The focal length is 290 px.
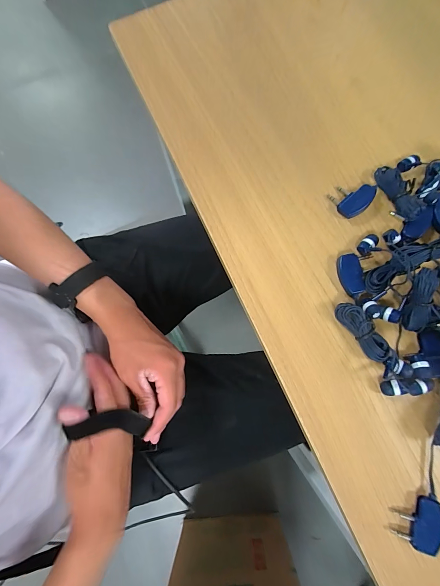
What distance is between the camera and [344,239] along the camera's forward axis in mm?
259

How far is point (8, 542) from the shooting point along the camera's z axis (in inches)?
12.00

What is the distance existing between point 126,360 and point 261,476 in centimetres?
87.3

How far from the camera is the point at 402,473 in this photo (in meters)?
0.22

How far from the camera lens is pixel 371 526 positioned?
213mm

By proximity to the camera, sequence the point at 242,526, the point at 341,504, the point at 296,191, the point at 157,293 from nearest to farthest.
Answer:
the point at 341,504
the point at 296,191
the point at 157,293
the point at 242,526

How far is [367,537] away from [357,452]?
0.189 ft

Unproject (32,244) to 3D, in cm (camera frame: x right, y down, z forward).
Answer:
(-20.4, -5.2, 31.2)

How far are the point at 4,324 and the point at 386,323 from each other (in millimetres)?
379

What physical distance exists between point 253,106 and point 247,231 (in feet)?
0.46

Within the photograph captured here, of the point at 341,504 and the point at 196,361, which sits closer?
the point at 341,504

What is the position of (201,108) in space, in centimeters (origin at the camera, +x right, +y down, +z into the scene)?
(-1.9, -19.0, 29.4)

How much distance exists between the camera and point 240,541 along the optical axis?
0.76 metres

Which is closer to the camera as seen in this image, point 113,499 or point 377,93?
point 113,499

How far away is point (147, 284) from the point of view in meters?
0.42

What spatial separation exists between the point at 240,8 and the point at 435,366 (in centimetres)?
40.8

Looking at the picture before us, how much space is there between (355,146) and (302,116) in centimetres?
6.1

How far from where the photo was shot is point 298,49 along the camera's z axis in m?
0.31

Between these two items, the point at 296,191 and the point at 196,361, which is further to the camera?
the point at 196,361

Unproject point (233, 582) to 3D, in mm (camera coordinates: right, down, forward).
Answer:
(29, 637, 631)

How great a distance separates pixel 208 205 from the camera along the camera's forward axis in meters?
0.27

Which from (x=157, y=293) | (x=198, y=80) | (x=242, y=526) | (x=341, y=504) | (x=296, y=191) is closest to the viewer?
(x=341, y=504)

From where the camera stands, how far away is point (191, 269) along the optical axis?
446 millimetres
